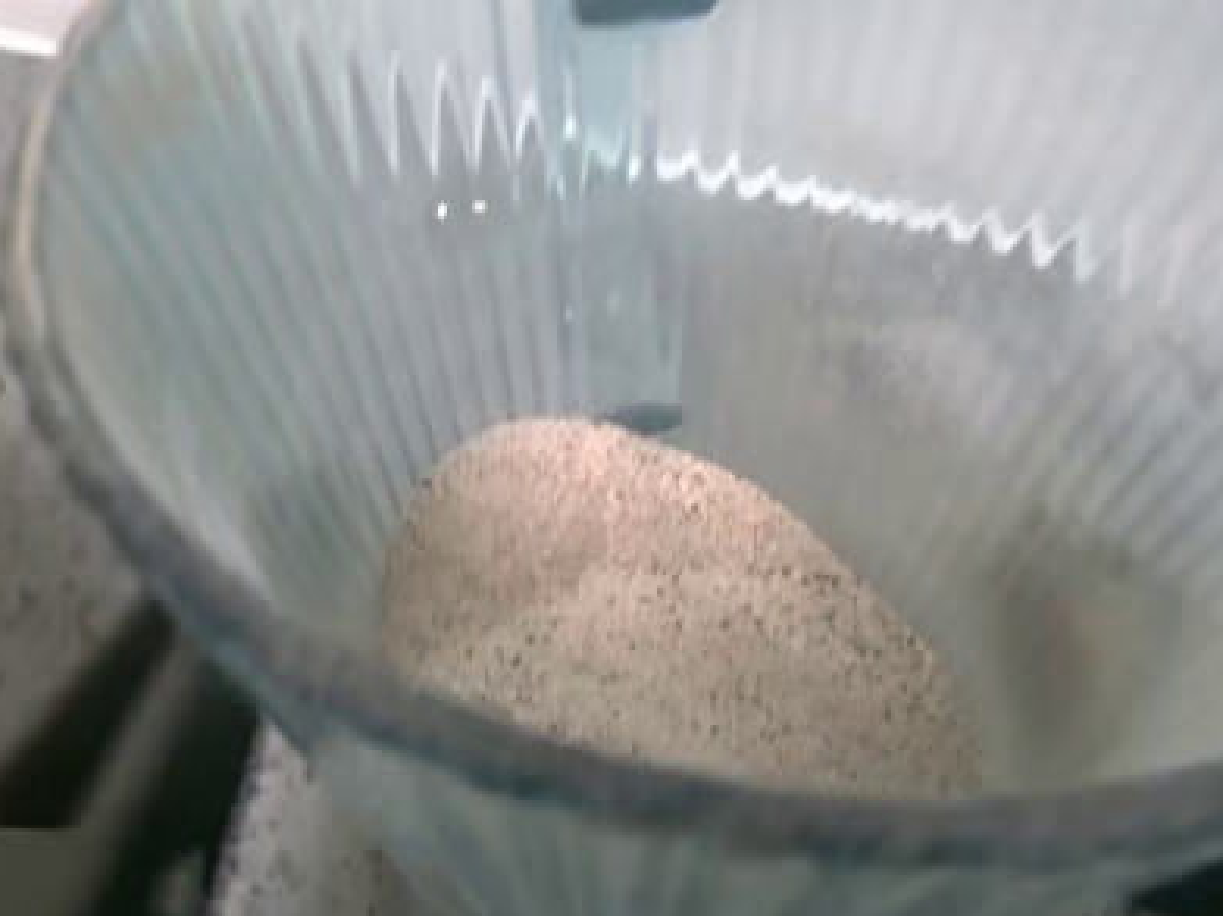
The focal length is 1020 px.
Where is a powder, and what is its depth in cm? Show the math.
Position in the image: (620, 598)
Edges: (398, 528), (948, 685)
Span in pixels = √((948 - 398)² + (685 - 528)²) = 572 px
Physical span ≈ 8.2 cm
Depth = focal length · physical span / span in pixels = 1020 · 8.2 / 572 = 14.6 cm
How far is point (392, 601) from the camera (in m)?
0.148
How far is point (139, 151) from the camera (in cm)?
8.3
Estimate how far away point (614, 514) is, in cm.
15.9
